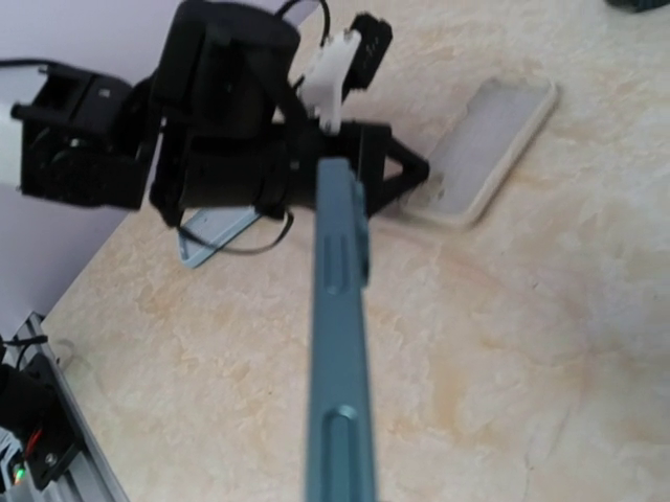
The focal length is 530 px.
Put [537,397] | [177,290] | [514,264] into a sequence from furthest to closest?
[177,290] > [514,264] > [537,397]

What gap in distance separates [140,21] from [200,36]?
51.5 cm

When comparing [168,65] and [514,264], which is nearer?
[168,65]

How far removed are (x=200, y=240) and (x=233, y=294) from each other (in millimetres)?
83

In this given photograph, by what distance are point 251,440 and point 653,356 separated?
266 mm

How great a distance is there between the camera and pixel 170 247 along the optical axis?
1.933ft

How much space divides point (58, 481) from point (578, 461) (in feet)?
1.474

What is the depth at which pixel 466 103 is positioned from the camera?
0.463 metres

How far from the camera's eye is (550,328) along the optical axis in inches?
11.80

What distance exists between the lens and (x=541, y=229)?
34.3 cm

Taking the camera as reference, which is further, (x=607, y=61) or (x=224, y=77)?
(x=607, y=61)

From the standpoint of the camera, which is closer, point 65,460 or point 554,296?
point 554,296

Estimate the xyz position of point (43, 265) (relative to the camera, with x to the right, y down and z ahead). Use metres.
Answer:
(-0.403, 0.020, 0.697)

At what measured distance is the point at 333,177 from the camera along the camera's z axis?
11.8 centimetres

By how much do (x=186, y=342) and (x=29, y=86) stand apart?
26.8 centimetres

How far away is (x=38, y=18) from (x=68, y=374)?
1.458 ft

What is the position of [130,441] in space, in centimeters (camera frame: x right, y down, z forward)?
(-17.3, 16.6, 43.2)

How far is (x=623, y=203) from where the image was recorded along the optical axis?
32.0 cm

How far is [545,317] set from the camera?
30.6 cm

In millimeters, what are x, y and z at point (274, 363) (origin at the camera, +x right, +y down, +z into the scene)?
(-42, 86, 400)

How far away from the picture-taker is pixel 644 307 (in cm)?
27.4

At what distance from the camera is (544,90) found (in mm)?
412

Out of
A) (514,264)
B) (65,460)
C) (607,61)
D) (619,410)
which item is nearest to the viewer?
(619,410)
